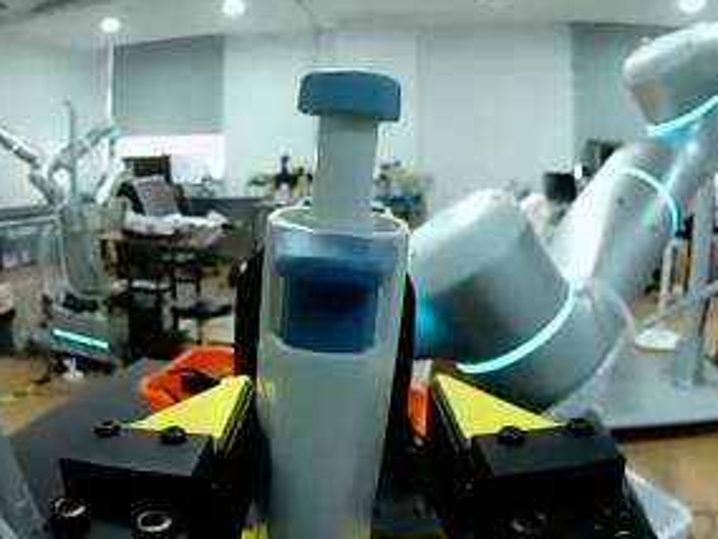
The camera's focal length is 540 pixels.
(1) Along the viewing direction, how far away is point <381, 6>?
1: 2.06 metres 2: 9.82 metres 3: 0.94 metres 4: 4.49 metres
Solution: 4: 4.49 metres
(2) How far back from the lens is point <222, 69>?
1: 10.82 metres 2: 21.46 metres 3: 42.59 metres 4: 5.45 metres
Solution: 4: 5.45 metres
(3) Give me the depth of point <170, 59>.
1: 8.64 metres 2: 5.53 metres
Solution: 2: 5.53 metres
